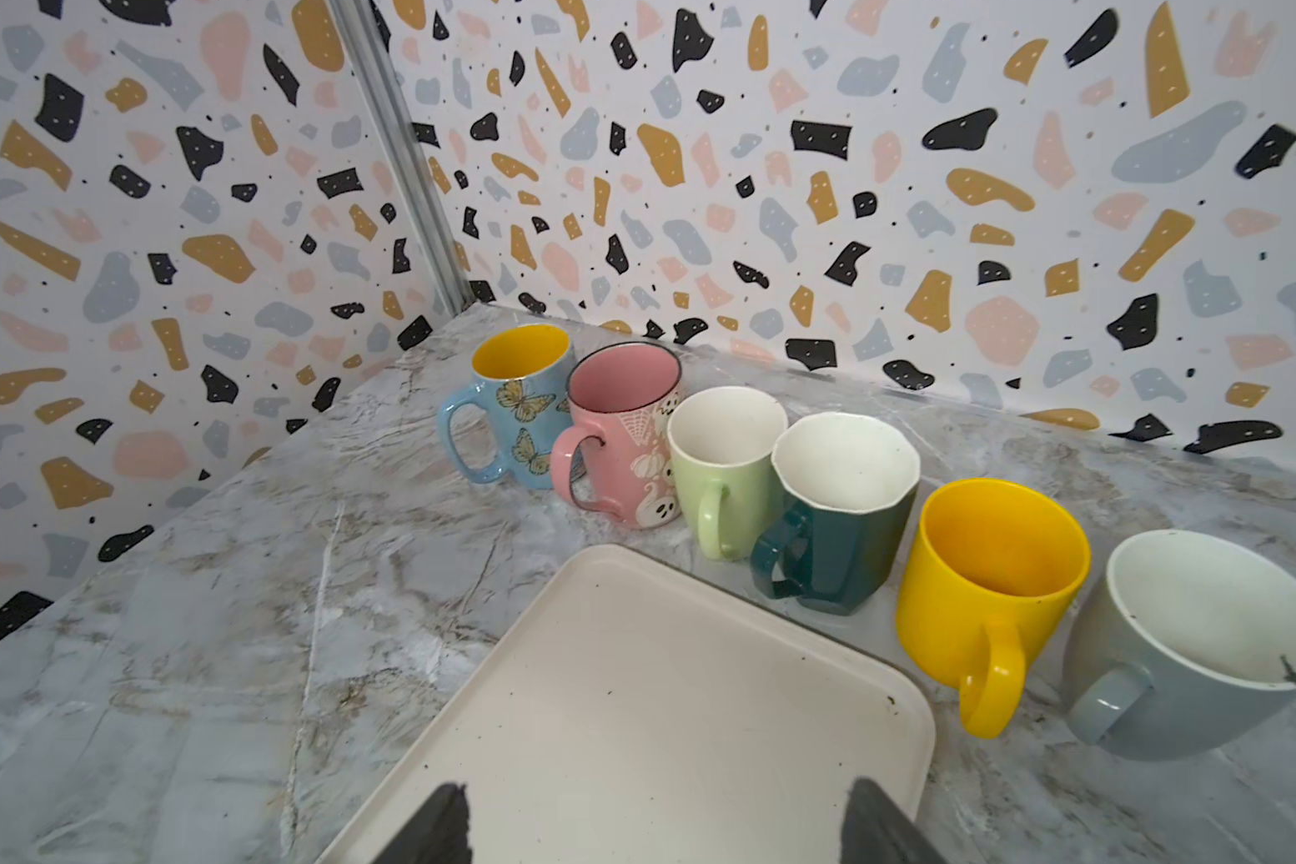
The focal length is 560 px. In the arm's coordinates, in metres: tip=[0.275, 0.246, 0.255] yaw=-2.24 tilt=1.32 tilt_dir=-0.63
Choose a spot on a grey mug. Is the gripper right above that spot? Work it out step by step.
Grey mug: pixel (1199, 638)
Spot straight below the gripper: below the picture
Gap right in the picture ~ 0.252 m
Gap up in the picture ~ 0.126 m
Picture right, in the arm's axes = (cos(yaw), sin(yaw)) = (cos(-2.24), sin(-2.24)) = (-0.620, -0.784)
Picture up, in the arm's axes = (-sin(yaw), cos(yaw)) = (0.784, -0.620)
Move = gap right * picture right + gap up * picture up = 0.252 * (-0.620, -0.784) + 0.126 * (0.784, -0.620) = (-0.057, -0.276) m
Goal = tip + move = (0.275, 0.246) + (-0.057, -0.276) = (0.218, -0.030) m
Distance to move = sqrt((-0.057)**2 + (-0.276)**2) = 0.282 m
Lined up (within 0.02 m)? 0.282 >= 0.02, so no
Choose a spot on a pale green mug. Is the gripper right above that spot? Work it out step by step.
Pale green mug: pixel (727, 423)
Spot straight below the gripper: below the picture
Gap right in the picture ~ 0.037 m
Gap up in the picture ~ 0.308 m
Picture right, in the arm's axes = (cos(yaw), sin(yaw)) = (cos(-2.24), sin(-2.24)) = (-0.620, -0.784)
Picture up, in the arm's axes = (-sin(yaw), cos(yaw)) = (0.784, -0.620)
Move = gap right * picture right + gap up * picture up = 0.037 * (-0.620, -0.784) + 0.308 * (0.784, -0.620) = (0.219, -0.220) m
Goal = tip + move = (0.275, 0.246) + (0.219, -0.220) = (0.494, 0.026) m
Distance to move = sqrt(0.219**2 + (-0.220)**2) = 0.310 m
Lined up (within 0.02 m)? 0.310 >= 0.02, so no
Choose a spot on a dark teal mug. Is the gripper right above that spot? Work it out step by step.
Dark teal mug: pixel (844, 461)
Spot straight below the gripper: below the picture
Gap right in the picture ~ 0.107 m
Gap up in the picture ~ 0.249 m
Picture right, in the arm's axes = (cos(yaw), sin(yaw)) = (cos(-2.24), sin(-2.24)) = (-0.620, -0.784)
Picture up, in the arm's axes = (-sin(yaw), cos(yaw)) = (0.784, -0.620)
Move = gap right * picture right + gap up * picture up = 0.107 * (-0.620, -0.784) + 0.249 * (0.784, -0.620) = (0.129, -0.238) m
Goal = tip + move = (0.275, 0.246) + (0.129, -0.238) = (0.404, 0.008) m
Distance to move = sqrt(0.129**2 + (-0.238)**2) = 0.271 m
Lined up (within 0.02 m)? 0.271 >= 0.02, so no
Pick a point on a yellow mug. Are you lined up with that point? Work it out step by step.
Yellow mug: pixel (999, 562)
Spot straight below the gripper: below the picture
Gap right in the picture ~ 0.191 m
Gap up in the picture ~ 0.194 m
Picture right, in the arm's axes = (cos(yaw), sin(yaw)) = (cos(-2.24), sin(-2.24)) = (-0.620, -0.784)
Picture up, in the arm's axes = (-sin(yaw), cos(yaw)) = (0.784, -0.620)
Move = gap right * picture right + gap up * picture up = 0.191 * (-0.620, -0.784) + 0.194 * (0.784, -0.620) = (0.034, -0.270) m
Goal = tip + move = (0.275, 0.246) + (0.034, -0.270) = (0.309, -0.024) m
Distance to move = sqrt(0.034**2 + (-0.270)**2) = 0.272 m
Lined up (within 0.02 m)? 0.272 >= 0.02, so no
